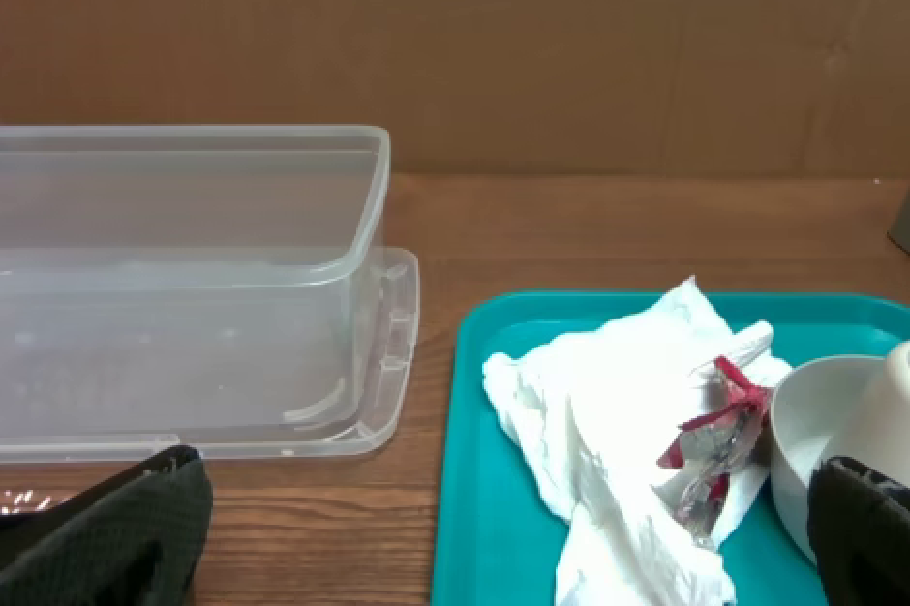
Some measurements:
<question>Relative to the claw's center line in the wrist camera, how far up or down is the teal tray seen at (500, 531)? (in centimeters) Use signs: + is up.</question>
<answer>-15.1</answer>
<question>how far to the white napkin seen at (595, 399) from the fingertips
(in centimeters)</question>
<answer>22.3</answer>
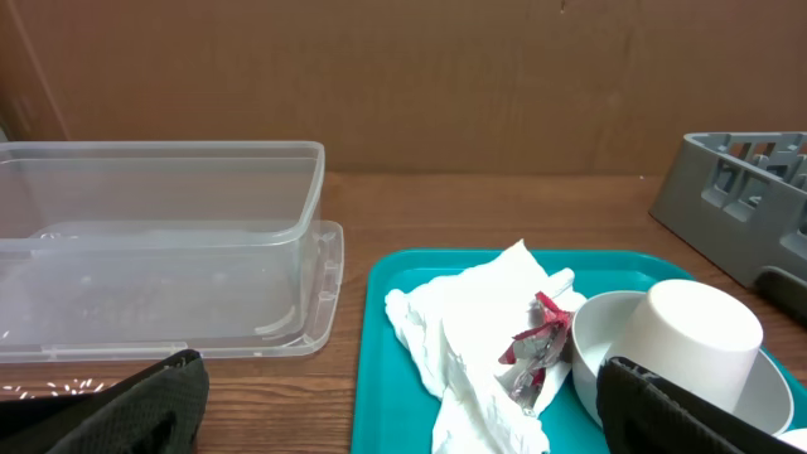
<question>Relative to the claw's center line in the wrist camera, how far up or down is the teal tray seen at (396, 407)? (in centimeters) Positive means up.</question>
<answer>-15.1</answer>
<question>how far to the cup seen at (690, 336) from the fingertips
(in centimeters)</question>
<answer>19.5</answer>
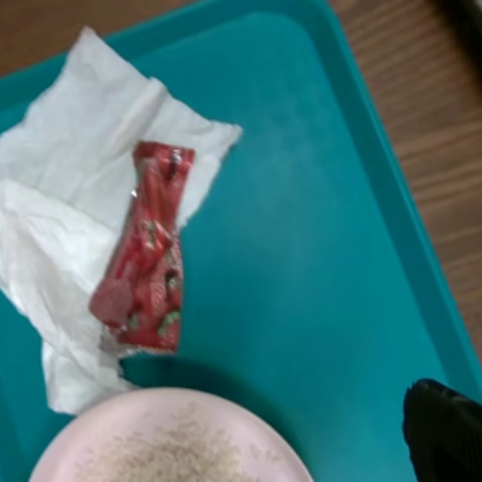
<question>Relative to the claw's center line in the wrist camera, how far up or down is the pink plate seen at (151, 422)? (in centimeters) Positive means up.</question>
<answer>-15.1</answer>
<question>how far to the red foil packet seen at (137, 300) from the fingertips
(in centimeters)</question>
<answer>14.5</answer>
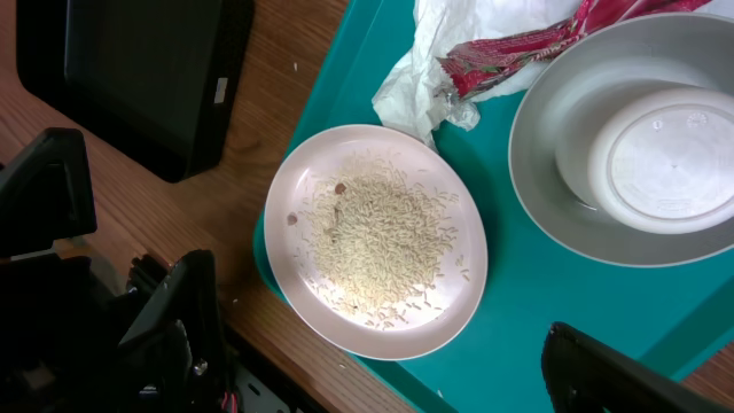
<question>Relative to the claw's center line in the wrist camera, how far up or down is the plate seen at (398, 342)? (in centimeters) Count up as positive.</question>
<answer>-15.5</answer>
